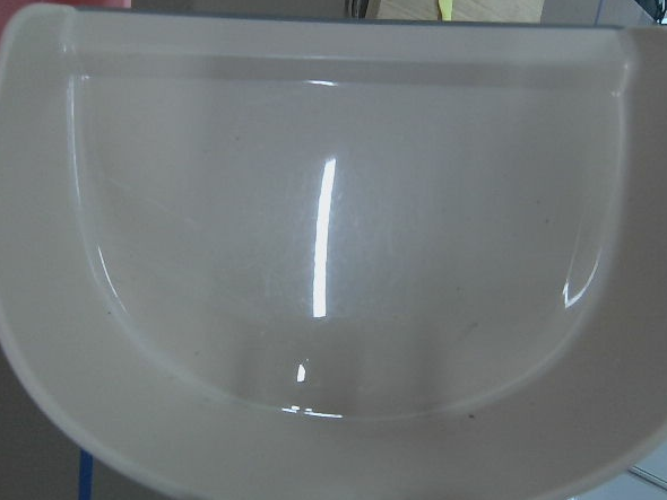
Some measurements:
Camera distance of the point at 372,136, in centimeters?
The point at 372,136 lies at roughly 20.9cm from the camera.

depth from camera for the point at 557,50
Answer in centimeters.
By my estimate, the point at 557,50 is 20.7cm from the camera.

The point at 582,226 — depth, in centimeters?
The image puts the point at 582,226 at a depth of 21.3cm.

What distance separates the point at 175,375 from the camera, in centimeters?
The point at 175,375 is at a depth of 19.8cm.

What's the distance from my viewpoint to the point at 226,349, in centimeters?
The point at 226,349 appears at a camera distance of 20.5cm.

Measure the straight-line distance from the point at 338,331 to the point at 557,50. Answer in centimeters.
Straight-line distance, the point at 338,331 to the point at 557,50: 14.1cm.

